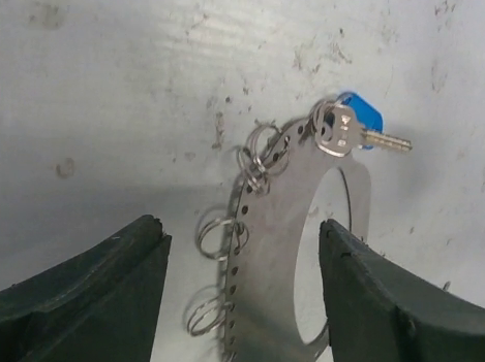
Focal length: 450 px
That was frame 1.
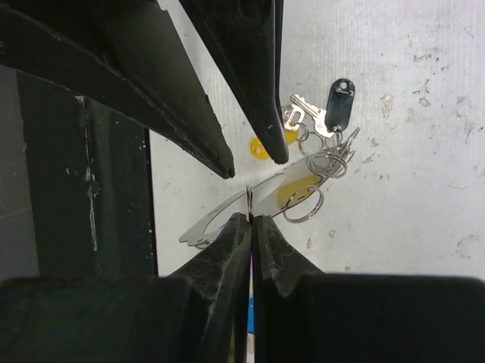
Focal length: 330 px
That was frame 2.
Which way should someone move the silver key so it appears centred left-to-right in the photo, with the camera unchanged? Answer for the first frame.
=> Left
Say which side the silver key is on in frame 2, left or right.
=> Right
